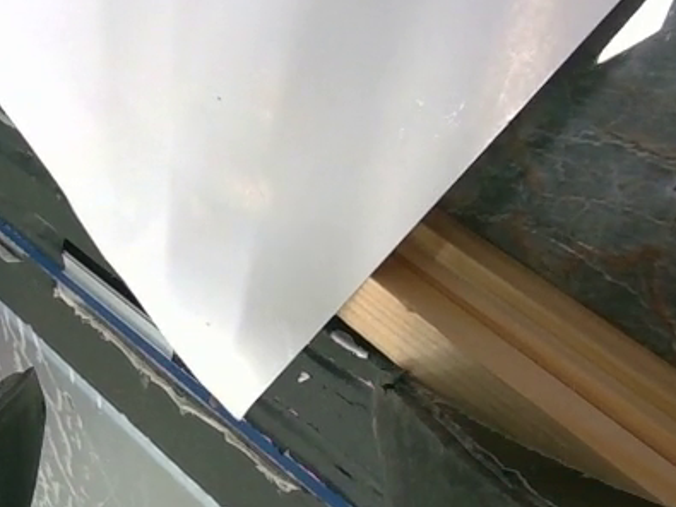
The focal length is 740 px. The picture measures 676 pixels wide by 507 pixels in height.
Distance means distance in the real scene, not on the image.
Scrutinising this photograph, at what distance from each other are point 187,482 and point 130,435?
3.9 centimetres

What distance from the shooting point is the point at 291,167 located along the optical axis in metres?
0.158

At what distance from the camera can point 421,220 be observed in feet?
0.466

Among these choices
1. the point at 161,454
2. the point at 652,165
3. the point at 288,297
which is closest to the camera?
the point at 652,165

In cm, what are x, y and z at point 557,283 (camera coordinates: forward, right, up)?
(13.6, 3.7, -0.6)

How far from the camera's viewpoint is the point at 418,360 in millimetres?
140

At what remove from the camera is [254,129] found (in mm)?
162

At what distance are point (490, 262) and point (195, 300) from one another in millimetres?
94

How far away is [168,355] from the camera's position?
0.824 ft

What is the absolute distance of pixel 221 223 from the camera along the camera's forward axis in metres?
0.182

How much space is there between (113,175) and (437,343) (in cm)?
11.5

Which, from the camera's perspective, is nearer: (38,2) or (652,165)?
(652,165)

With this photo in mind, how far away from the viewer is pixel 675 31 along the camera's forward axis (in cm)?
10.8

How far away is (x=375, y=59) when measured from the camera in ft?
0.447

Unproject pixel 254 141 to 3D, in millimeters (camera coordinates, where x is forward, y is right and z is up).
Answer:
(163, -19, 24)

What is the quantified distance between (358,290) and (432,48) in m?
0.045

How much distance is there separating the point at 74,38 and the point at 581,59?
13.2 centimetres

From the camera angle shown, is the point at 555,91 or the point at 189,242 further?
the point at 189,242

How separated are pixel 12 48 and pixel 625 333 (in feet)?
0.595

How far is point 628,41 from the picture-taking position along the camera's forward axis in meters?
0.112

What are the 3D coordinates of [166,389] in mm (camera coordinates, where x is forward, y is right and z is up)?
(255, -61, -48)

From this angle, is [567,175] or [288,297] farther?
[288,297]

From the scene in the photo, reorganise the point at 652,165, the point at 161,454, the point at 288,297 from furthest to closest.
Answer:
the point at 161,454 → the point at 288,297 → the point at 652,165
